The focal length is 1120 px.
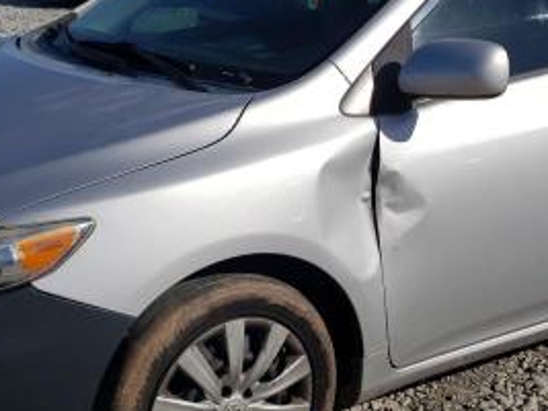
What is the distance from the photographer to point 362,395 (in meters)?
3.27

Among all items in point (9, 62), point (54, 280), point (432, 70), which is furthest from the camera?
point (9, 62)

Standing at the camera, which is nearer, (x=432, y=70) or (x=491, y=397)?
(x=432, y=70)

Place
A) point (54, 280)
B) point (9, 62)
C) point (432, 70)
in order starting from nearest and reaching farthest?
point (54, 280) → point (432, 70) → point (9, 62)

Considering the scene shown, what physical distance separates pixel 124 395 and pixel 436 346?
42.3 inches

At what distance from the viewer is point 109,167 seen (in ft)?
9.09

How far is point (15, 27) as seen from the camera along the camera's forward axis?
14.8 metres

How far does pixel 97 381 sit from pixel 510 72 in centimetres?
156

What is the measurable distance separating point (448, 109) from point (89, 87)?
1048mm

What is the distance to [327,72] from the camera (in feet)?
10.3

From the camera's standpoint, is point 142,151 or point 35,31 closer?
point 142,151

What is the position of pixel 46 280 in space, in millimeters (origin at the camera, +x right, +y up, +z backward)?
(-527, -174, -2598)

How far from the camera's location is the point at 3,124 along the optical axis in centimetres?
305

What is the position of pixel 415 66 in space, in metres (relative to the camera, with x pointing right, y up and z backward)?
(0.39, 0.38, -3.11)

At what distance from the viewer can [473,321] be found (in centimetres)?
343

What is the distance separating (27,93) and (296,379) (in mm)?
1138

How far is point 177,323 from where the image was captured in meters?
2.76

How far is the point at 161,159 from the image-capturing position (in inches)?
111

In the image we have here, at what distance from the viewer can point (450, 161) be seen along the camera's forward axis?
322 centimetres

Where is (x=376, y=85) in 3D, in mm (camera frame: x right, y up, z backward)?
(291, 339, -3168)

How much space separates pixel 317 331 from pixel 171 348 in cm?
47

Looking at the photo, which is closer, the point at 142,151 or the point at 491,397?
the point at 142,151

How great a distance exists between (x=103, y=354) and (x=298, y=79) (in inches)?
38.1
